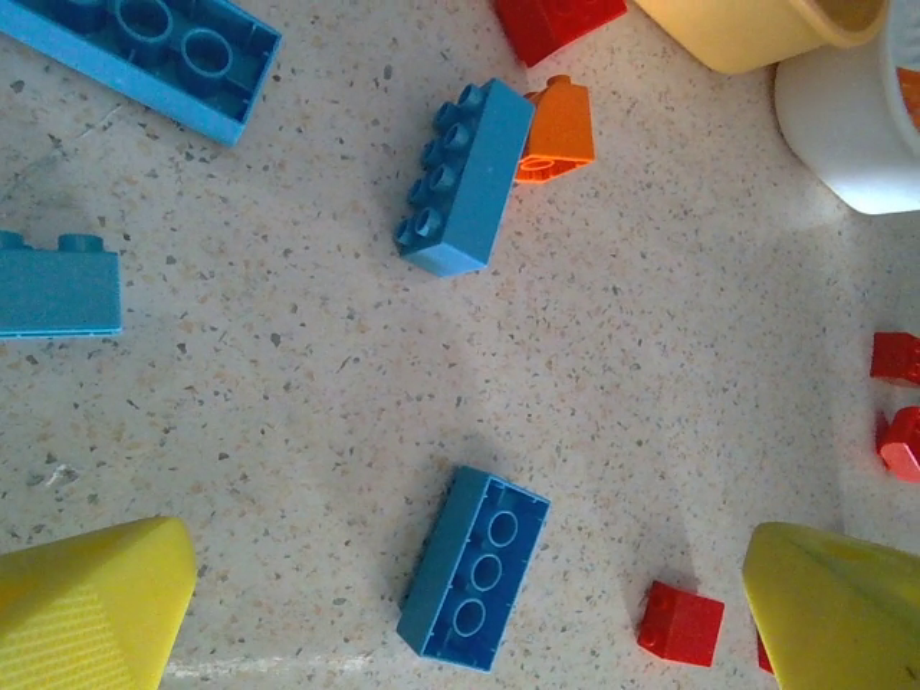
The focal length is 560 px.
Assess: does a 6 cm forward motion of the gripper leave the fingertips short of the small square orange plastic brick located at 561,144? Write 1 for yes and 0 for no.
1
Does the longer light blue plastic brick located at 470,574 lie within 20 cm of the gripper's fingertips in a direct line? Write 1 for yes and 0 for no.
1
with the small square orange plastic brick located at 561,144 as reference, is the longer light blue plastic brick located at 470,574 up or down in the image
down
